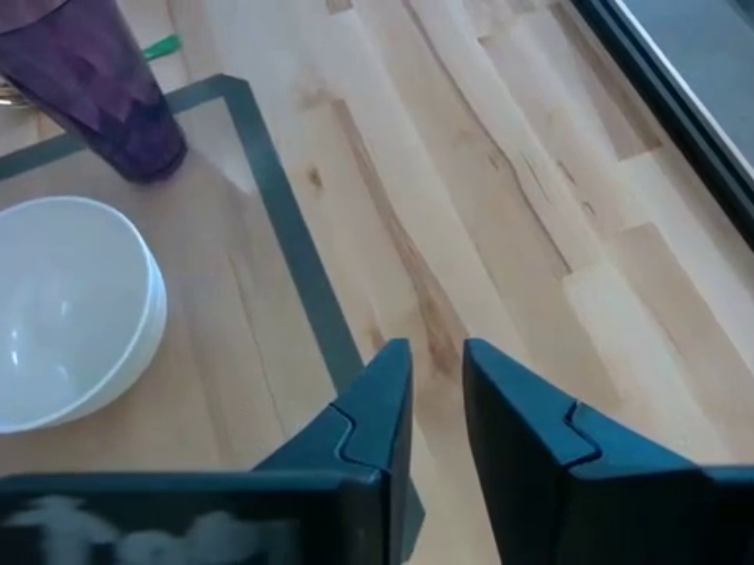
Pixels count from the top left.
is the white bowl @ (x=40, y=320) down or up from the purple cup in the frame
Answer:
down
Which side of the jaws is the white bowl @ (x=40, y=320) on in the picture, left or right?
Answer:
left
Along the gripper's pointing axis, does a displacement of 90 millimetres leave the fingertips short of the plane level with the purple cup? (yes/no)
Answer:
Yes.
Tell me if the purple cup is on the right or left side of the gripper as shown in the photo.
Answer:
left
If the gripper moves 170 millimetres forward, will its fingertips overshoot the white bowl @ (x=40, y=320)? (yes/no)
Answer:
No.
